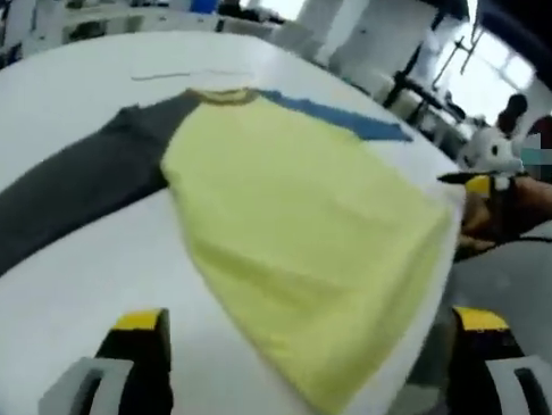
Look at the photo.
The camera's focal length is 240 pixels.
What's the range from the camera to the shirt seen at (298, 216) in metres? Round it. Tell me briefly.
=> The distance from the camera to the shirt seen at (298, 216) is 0.23 m.
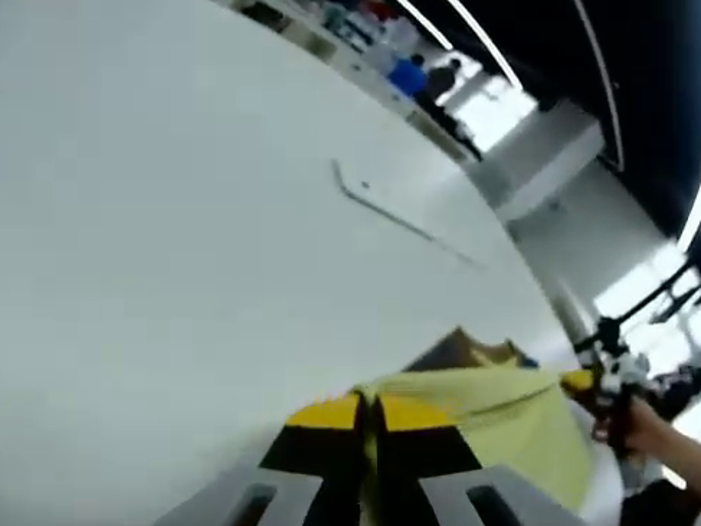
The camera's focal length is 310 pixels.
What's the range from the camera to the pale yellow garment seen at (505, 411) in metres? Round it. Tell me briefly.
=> The distance from the camera to the pale yellow garment seen at (505, 411) is 0.18 m.
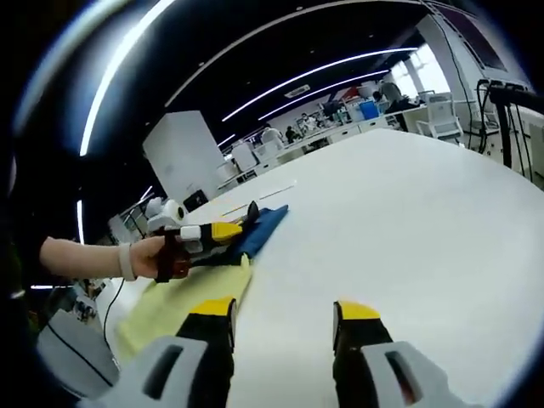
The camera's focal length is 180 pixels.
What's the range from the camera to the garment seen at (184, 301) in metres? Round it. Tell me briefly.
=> The distance from the camera to the garment seen at (184, 301) is 0.22 m.
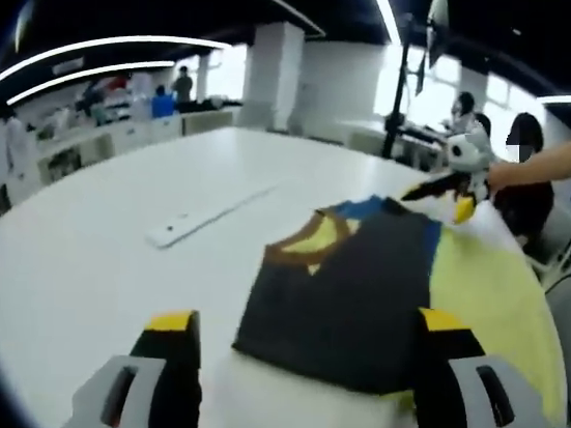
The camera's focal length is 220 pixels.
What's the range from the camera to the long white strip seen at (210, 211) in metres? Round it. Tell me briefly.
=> The distance from the camera to the long white strip seen at (210, 211) is 0.31 m.
